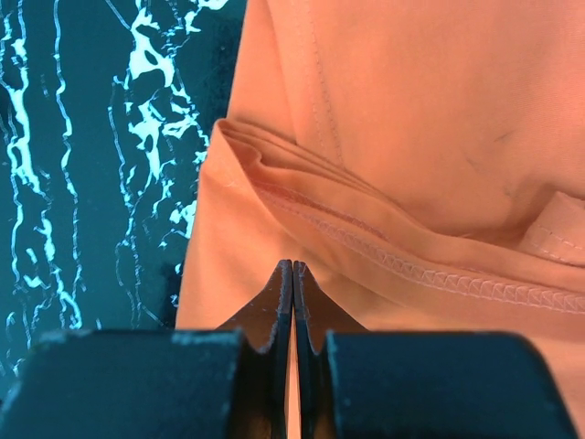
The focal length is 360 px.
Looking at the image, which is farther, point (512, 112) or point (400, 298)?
point (400, 298)

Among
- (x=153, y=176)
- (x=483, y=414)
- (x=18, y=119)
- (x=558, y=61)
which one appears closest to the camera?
(x=483, y=414)

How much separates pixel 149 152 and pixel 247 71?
0.074 meters

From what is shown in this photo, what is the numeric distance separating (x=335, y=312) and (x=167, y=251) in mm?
140

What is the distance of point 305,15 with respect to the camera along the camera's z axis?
0.140 metres

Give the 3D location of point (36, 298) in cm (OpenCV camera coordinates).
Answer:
(-18.8, 5.4, 25.6)

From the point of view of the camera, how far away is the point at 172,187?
0.193m

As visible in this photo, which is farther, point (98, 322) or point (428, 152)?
point (98, 322)

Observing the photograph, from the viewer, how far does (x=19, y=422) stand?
2.9 cm

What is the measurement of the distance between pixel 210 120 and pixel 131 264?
0.104 m

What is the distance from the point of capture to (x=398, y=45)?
0.131 metres

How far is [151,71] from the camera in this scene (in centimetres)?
18.1

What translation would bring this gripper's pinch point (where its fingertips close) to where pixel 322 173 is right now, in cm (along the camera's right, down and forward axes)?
(1.3, -4.0, 0.2)

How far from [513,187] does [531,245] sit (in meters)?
0.022

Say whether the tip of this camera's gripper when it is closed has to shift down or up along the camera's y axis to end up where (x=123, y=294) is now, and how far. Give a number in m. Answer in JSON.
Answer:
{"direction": "down", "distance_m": 0.025}

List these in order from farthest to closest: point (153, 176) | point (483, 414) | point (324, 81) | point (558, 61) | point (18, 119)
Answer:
point (18, 119)
point (153, 176)
point (324, 81)
point (558, 61)
point (483, 414)

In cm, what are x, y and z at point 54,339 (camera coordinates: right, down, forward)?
(-2.4, 1.1, 3.4)

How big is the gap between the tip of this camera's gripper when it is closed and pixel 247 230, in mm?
31

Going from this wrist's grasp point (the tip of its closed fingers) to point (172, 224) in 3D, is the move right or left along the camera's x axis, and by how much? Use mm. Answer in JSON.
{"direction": "left", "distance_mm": 67}

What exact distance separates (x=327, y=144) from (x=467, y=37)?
62mm

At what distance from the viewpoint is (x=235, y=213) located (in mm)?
165

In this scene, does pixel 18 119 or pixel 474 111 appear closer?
pixel 474 111

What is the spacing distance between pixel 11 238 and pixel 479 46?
30.2 centimetres

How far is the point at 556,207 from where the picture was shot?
119 millimetres

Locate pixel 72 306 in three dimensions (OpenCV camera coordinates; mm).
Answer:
(-154, 57, 244)

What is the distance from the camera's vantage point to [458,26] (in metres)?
0.122

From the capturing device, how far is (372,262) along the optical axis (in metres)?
0.145
